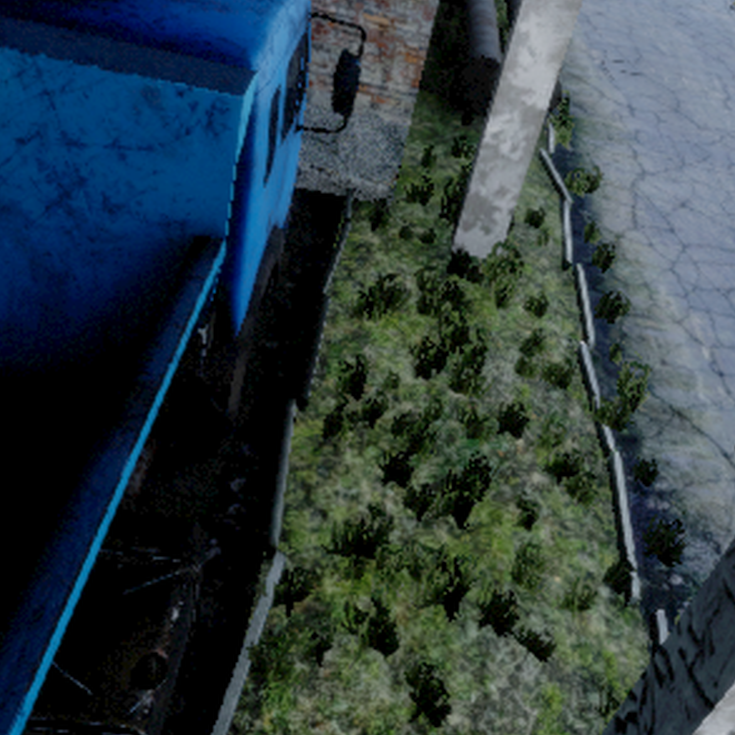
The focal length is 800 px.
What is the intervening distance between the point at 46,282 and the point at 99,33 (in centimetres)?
137

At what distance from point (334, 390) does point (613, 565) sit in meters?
2.93

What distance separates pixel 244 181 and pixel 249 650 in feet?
10.0

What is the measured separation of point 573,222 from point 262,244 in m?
6.30

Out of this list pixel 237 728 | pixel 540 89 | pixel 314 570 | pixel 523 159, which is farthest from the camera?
pixel 523 159

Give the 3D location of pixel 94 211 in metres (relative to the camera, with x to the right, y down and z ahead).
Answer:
(-1.40, -0.84, 4.31)

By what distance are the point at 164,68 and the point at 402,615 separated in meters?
4.27

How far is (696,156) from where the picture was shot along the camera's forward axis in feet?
43.0

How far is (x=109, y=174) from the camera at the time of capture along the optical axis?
4187 millimetres

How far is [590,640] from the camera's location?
645cm

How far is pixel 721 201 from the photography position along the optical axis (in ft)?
39.5

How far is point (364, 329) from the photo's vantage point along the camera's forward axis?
8.52 metres

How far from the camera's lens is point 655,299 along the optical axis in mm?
9788

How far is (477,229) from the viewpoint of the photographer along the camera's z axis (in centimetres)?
952

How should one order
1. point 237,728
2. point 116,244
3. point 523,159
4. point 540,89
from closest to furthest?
point 116,244, point 237,728, point 540,89, point 523,159

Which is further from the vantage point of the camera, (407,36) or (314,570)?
(407,36)

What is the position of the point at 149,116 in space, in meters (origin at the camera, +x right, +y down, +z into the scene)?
(-1.07, -1.26, 4.00)

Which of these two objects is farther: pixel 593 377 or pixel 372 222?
pixel 372 222

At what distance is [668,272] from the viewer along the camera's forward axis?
10.3 m

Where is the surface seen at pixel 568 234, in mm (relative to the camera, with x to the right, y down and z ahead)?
(2661, -1774, 10264)

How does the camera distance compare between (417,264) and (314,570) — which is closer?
(314,570)

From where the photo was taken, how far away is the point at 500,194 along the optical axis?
9.15m

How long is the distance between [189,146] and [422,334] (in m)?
4.83
